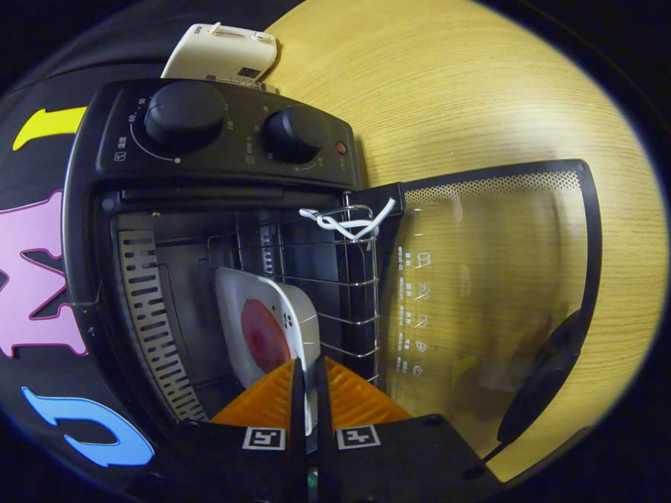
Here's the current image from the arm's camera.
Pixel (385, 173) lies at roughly 7 inches from the camera.
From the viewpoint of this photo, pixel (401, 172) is 6 inches away.
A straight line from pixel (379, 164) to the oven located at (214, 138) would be 5 inches long.
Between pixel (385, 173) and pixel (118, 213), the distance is 7 inches.
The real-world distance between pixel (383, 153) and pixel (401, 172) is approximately 1 inch.
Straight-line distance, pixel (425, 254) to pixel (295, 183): 4 inches.
